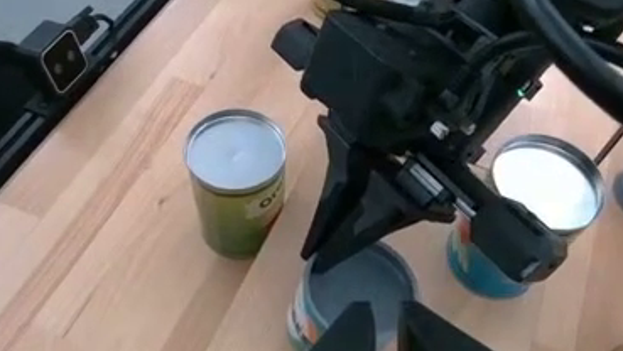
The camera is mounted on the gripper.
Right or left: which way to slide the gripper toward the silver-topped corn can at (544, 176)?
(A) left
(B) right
(B)

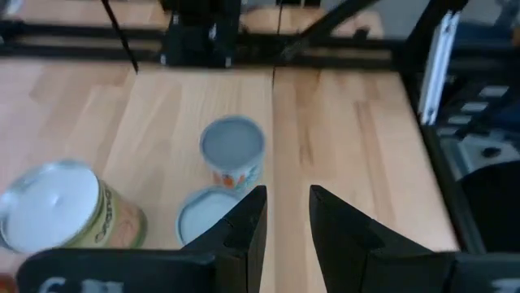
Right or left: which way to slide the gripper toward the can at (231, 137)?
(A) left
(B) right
(A)

